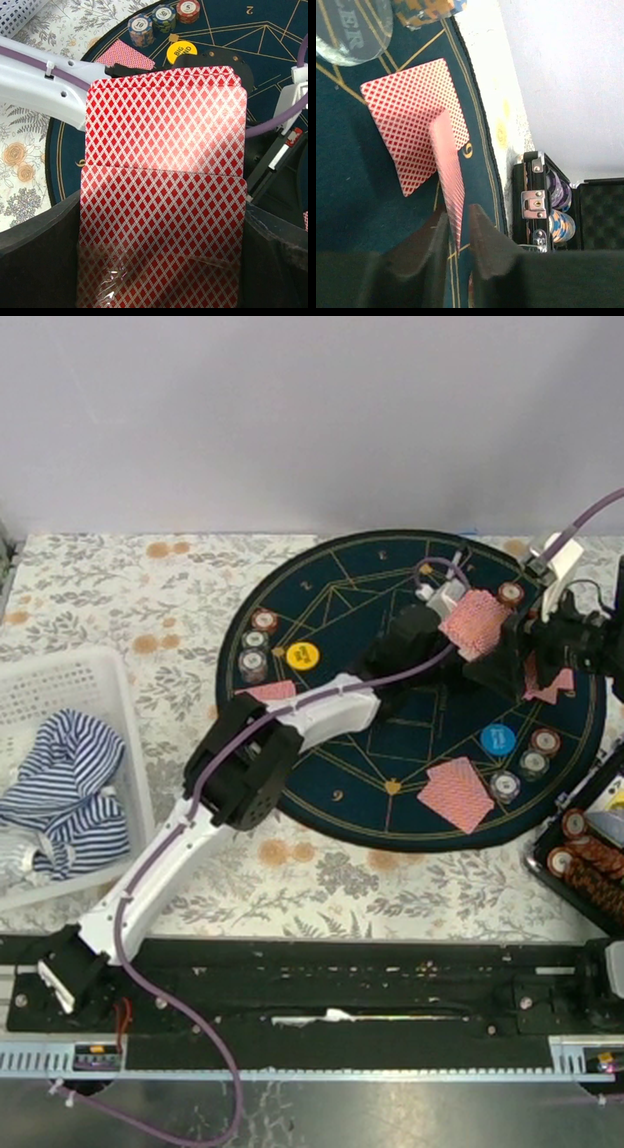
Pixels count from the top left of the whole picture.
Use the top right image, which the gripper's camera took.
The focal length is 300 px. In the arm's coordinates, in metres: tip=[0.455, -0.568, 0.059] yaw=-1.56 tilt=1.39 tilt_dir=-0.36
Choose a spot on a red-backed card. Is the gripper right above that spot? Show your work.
Red-backed card: pixel (448, 155)
Where the gripper would land: (410, 210)
Offset right in the picture ≈ 0.021 m
Offset up in the picture ≈ 0.037 m
Picture right, in the arm's axes = (cos(yaw), sin(yaw)) = (cos(-1.56), sin(-1.56)) = (0.011, -1.000)
Picture up, in the arm's axes = (-sin(yaw), cos(yaw)) = (1.000, 0.011)
Move = offset right * picture right + offset up * picture up = 0.021 * (0.011, -1.000) + 0.037 * (1.000, 0.011) = (0.037, -0.021) m
Target = tip + move = (0.455, -0.568) + (0.037, -0.021) = (0.492, -0.589) m
Distance to move = sqrt(0.037^2 + (-0.021)^2) = 0.043 m
Lined up (within 0.02 m)? 0.043 >= 0.02, so no
